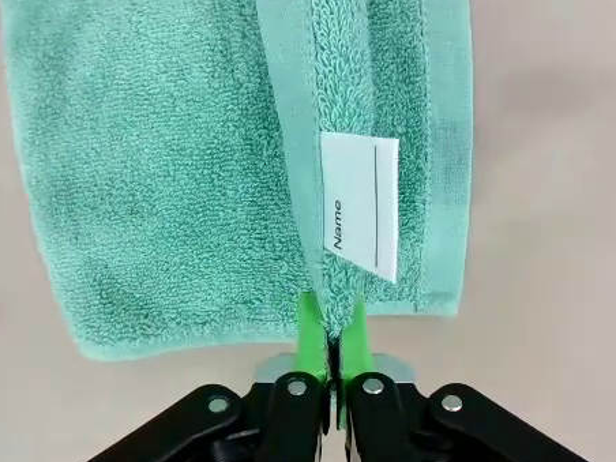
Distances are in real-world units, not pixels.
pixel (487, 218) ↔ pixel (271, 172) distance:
82 millimetres
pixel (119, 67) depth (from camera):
163 millimetres
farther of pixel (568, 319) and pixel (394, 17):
pixel (568, 319)
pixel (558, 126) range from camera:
165 millimetres
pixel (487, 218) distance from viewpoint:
179 millimetres
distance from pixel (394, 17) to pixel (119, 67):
99 millimetres
